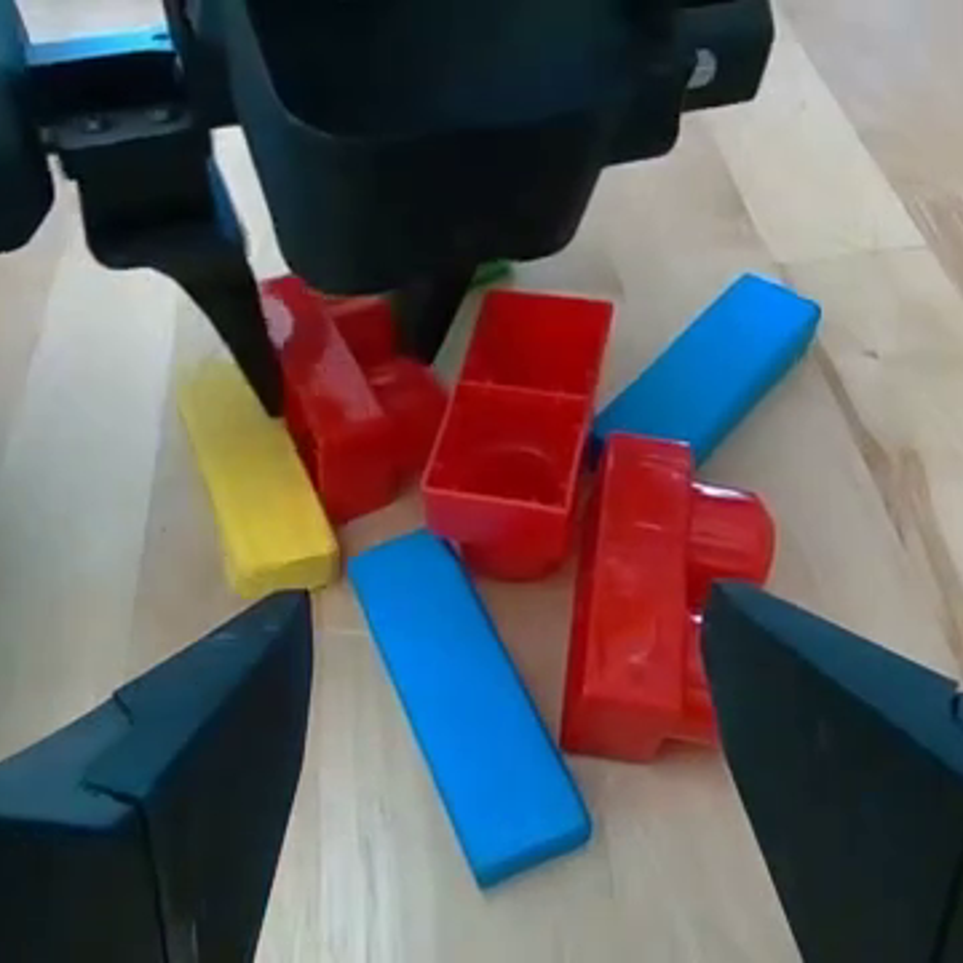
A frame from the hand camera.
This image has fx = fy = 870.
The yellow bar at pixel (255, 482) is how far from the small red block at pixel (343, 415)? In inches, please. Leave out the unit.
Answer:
1.2
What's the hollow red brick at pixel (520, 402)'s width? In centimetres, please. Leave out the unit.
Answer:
3.1
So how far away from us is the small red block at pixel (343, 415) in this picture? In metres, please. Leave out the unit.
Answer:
0.207
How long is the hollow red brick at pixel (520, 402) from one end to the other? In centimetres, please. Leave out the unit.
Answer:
6.9
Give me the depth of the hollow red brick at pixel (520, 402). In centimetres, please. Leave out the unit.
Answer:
19.2
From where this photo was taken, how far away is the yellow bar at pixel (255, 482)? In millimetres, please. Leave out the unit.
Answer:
217
